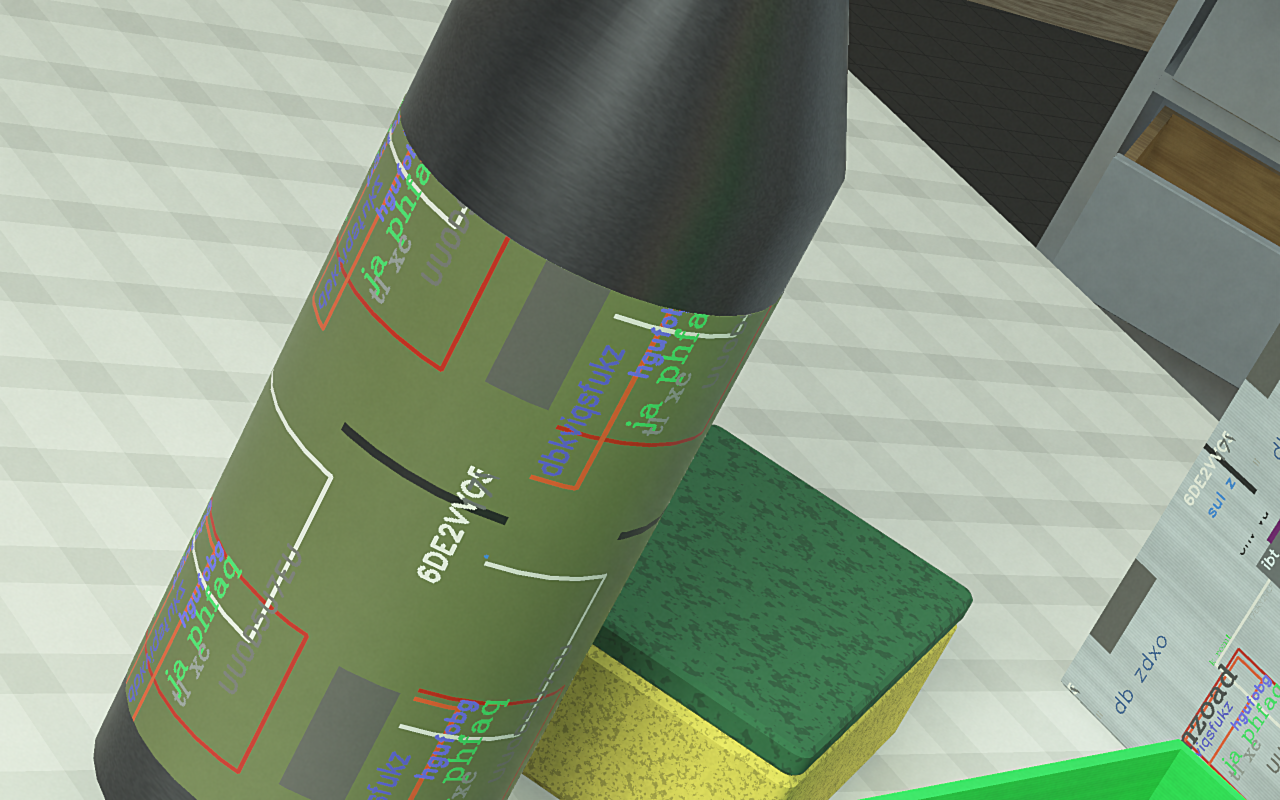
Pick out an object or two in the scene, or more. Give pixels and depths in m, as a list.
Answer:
- sponge [749,646]: 0.700 m

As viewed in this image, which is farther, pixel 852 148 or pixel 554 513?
pixel 852 148

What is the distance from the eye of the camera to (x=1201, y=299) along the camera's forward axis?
2325 millimetres

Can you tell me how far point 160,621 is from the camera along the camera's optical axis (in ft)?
2.057

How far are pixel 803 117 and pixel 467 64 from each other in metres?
0.052

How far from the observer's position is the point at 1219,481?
807 millimetres

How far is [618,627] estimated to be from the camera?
68.3cm

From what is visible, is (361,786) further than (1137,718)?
No

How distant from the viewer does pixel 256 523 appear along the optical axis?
1.981 feet

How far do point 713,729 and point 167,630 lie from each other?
111mm

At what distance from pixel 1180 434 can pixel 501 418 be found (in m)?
0.454

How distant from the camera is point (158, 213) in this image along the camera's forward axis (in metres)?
0.832

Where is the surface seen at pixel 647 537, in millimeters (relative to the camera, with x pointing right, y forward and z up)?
(1, 612, -23)

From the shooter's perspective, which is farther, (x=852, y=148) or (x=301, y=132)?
(x=852, y=148)

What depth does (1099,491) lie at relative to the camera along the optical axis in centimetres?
94.2

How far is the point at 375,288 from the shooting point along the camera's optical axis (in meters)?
0.584

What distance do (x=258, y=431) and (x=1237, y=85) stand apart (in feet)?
6.207

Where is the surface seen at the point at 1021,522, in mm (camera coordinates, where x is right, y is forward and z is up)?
(92, 903, -30)
